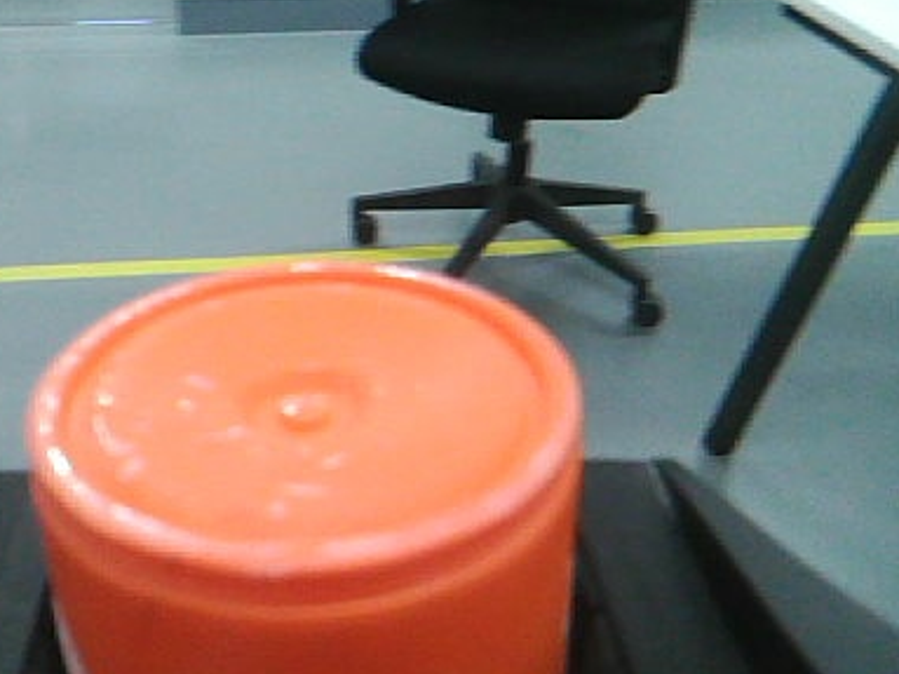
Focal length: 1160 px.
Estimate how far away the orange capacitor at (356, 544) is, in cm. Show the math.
True span ≈ 4.1 cm
Edge pixels: (45, 544), (576, 544)
Apparent span = 576 − 45 = 531 px
Distance = focal length × true span ÷ apparent span = 1160 × 4.1 ÷ 531 = 9.0 cm
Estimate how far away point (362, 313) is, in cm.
10.1
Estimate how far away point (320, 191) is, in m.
2.58
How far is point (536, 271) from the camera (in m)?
2.27
